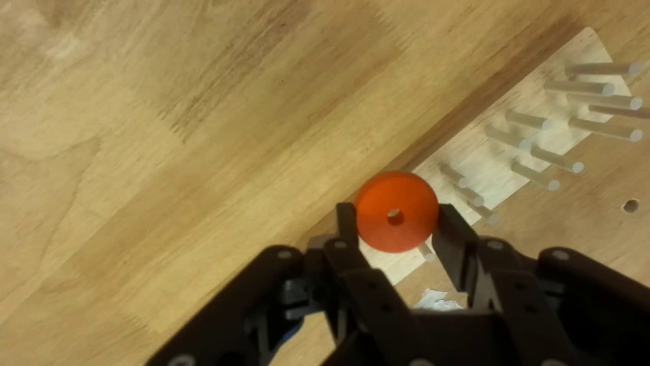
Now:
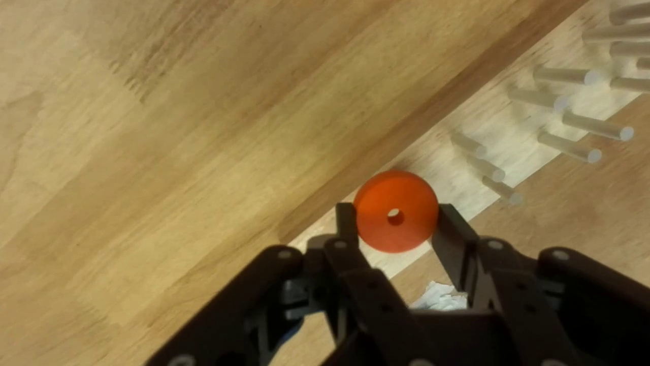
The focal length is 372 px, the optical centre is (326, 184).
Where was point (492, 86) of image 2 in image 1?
[473, 126]
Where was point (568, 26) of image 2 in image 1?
[532, 78]
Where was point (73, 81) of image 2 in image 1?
[127, 127]
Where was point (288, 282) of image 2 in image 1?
on the gripper
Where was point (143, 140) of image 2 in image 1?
[183, 174]
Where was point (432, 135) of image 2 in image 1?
[425, 167]
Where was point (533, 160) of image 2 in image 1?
[509, 185]
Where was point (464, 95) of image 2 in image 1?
[450, 133]
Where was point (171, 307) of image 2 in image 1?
hidden
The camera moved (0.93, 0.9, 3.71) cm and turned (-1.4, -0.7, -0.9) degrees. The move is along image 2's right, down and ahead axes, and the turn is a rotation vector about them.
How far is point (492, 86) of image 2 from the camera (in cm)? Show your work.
Same point in image 1: (473, 126)
Lens distortion: small
With the camera's turn undone = (473, 126) rotated by (1.4, 0.7, 0.9) degrees = (480, 119)
Parallax in y = 119 - 86 = 33 px
Pixels from centre = 119 - 184 = -65 px
Depth = (focal length × move down - pixels from centre × move ahead) / parallax = (372 × 0.9 - (-65) × 3.71) / 33 = (334.8 - (-241.15)) / 33 = 575.95 / 33 = 17.5 cm
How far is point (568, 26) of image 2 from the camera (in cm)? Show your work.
Same point in image 1: (532, 78)
Lens distortion: small
With the camera's turn undone = (532, 78) rotated by (1.4, 0.7, 0.9) degrees = (541, 71)
Parallax in y = 71 - 26 = 45 px
Pixels from centre = 71 - 184 = -113 px
Depth = (focal length × move down - pixels from centre × move ahead) / parallax = (372 × 0.9 - (-113) × 3.71) / 45 = (334.8 - (-419.23)) / 45 = 754.03 / 45 = 16.8 cm
